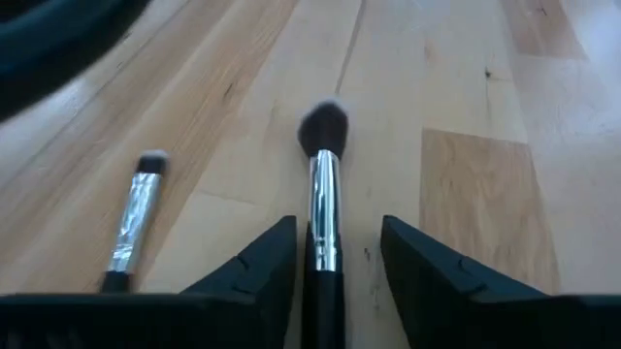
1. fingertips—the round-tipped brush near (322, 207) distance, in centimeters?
1.5 centimeters
